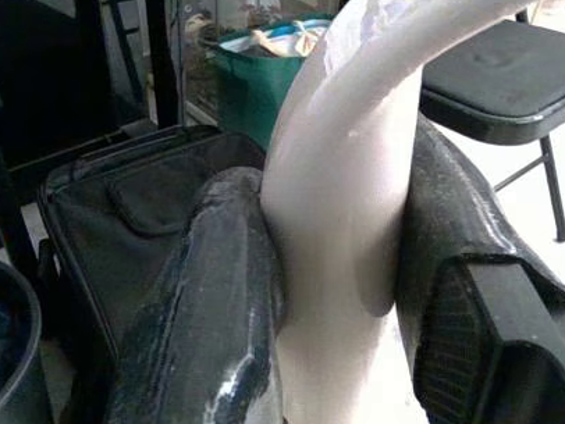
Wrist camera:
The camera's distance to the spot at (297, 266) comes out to 7.9 cm.
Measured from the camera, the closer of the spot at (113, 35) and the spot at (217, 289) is the spot at (217, 289).
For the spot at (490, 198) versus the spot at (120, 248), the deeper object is the spot at (120, 248).
